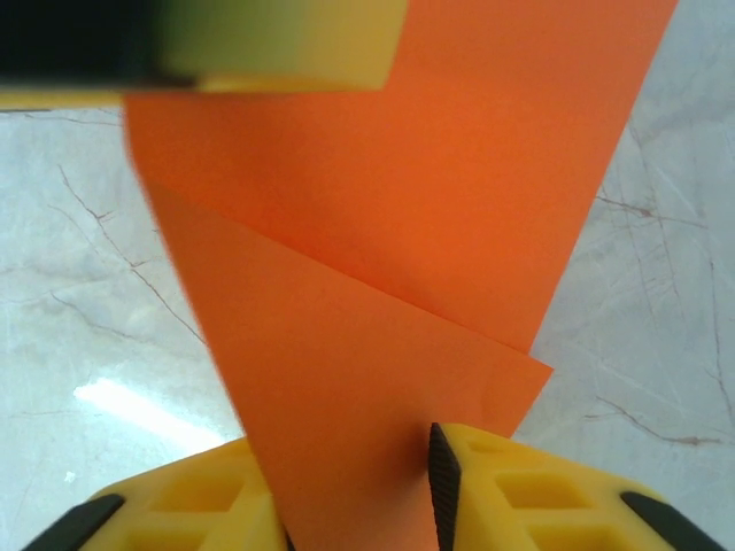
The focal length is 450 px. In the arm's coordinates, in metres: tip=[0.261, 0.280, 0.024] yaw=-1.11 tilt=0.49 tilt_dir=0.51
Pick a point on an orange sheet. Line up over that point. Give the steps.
Orange sheet: pixel (442, 186)
Going straight down, the gripper lands at: (369, 447)
Gap right in the picture ~ 0.016 m
Gap up in the picture ~ 0.056 m
Picture right, in the arm's axes = (cos(yaw), sin(yaw)) = (cos(-1.11), sin(-1.11)) = (0.445, -0.896)
Picture up, in the arm's axes = (-sin(yaw), cos(yaw)) = (0.896, 0.445)
Move = gap right * picture right + gap up * picture up = 0.016 * (0.445, -0.896) + 0.056 * (0.896, 0.445) = (0.057, 0.011) m
New position = tip + move = (0.261, 0.280) + (0.057, 0.011) = (0.318, 0.291) m
Length of the move = sqrt(0.057**2 + 0.011**2) = 0.058 m
Lined up before moving (within 0.02 m)? 0.058 >= 0.02, so no
